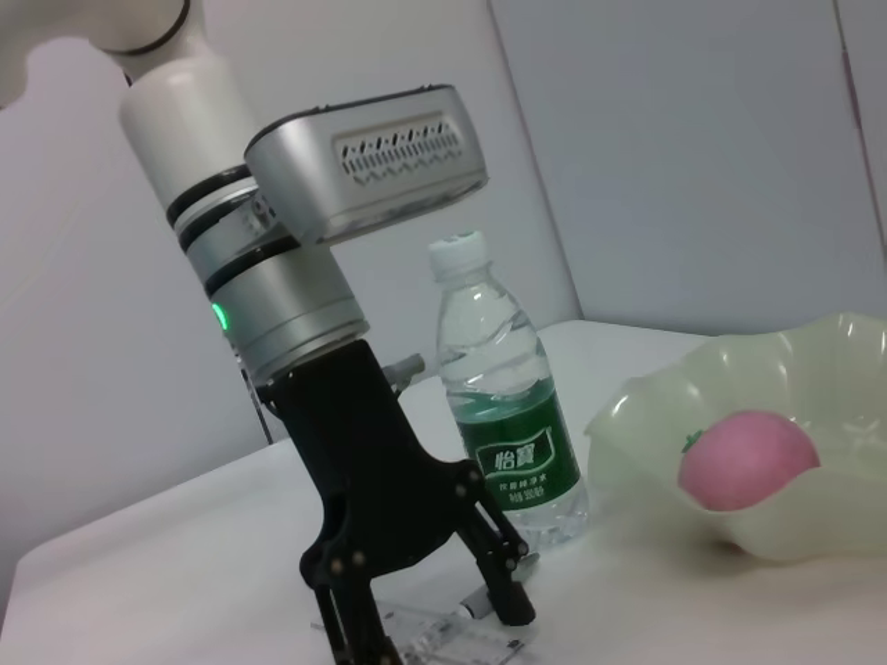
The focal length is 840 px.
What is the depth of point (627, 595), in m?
0.402
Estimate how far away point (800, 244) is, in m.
0.633
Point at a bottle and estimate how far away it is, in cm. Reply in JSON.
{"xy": [491, 353], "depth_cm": 44.6}
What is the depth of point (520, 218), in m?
0.924
